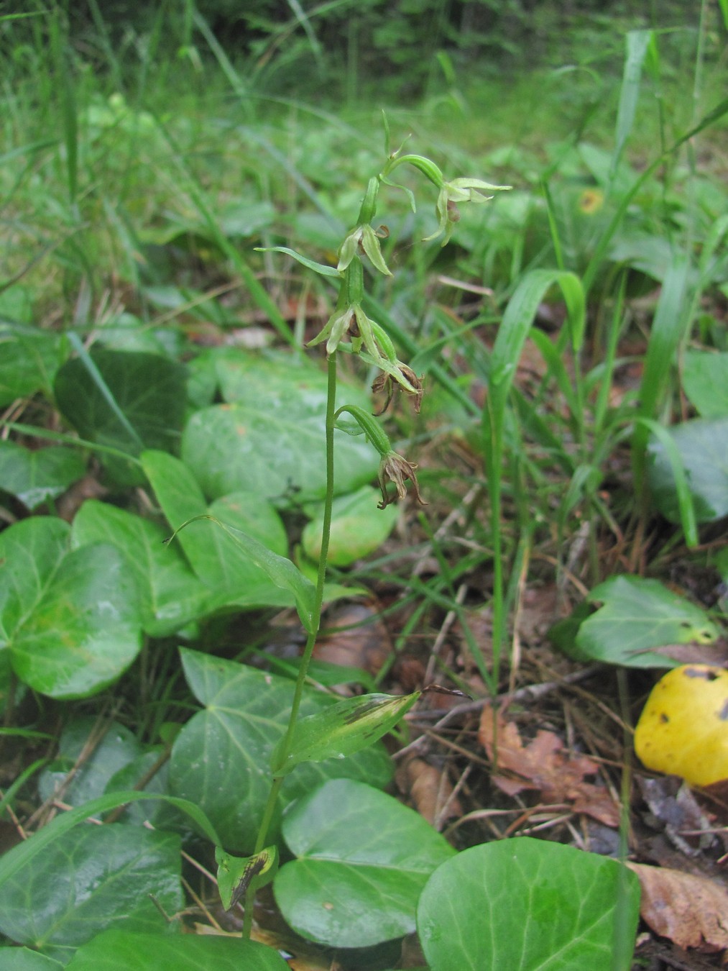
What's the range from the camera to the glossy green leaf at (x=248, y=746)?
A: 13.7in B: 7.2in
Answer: A: 13.7in
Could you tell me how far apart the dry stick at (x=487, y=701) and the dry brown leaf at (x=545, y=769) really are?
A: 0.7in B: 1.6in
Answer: B: 1.6in
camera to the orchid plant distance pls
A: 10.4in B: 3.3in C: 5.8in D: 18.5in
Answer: A: 10.4in
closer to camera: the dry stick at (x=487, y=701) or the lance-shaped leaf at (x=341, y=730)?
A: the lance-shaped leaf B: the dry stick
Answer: A: the lance-shaped leaf
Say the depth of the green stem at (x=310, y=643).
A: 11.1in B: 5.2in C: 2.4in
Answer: A: 11.1in
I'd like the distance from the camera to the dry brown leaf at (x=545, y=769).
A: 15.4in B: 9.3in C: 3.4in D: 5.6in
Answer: A: 15.4in
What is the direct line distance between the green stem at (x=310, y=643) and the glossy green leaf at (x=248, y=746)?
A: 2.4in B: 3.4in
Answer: B: 3.4in
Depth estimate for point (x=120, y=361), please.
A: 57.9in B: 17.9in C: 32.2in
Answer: B: 17.9in
